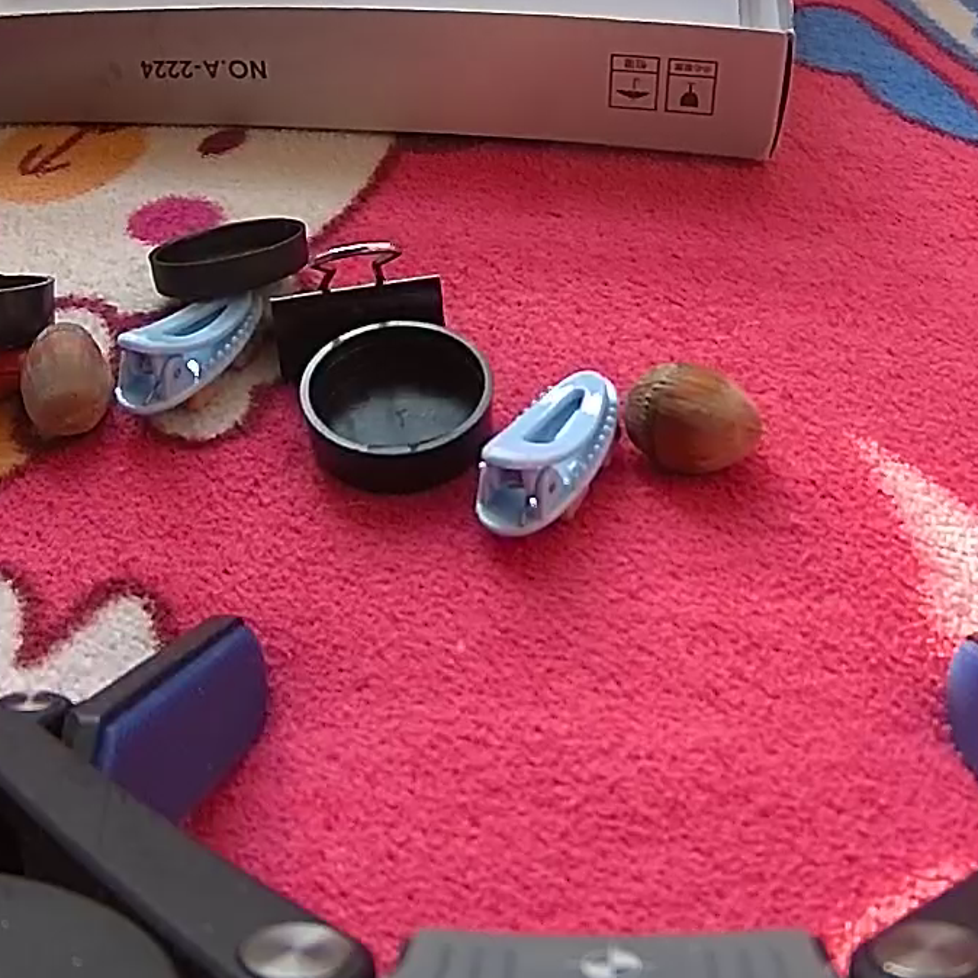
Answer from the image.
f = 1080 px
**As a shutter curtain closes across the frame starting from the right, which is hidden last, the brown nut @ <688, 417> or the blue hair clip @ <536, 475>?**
The blue hair clip.

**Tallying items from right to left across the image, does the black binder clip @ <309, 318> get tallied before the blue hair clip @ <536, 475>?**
No.

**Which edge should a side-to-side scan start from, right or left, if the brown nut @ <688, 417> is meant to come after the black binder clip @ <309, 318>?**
Left.

